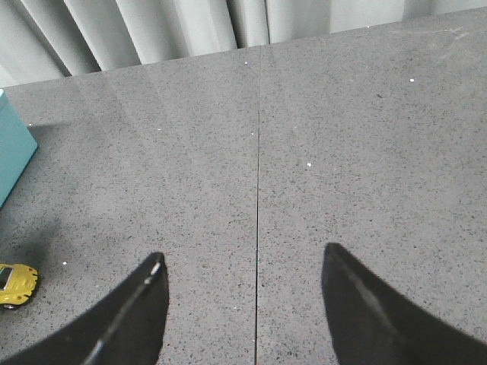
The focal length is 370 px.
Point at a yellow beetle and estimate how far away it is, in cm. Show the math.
Position in the image: (17, 277)
Edge pixels: (19, 264), (19, 305)
Span in the image = 305 − 264 = 41 px
Real span ≈ 4.3 cm
Depth = focal length × real span / span in the image = 370 × 4.3 / 41 = 38.8 cm
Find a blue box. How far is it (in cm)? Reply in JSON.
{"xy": [17, 142], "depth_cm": 54.8}
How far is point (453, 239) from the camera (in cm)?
35.9
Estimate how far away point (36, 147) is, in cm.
58.8
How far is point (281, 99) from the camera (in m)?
0.555
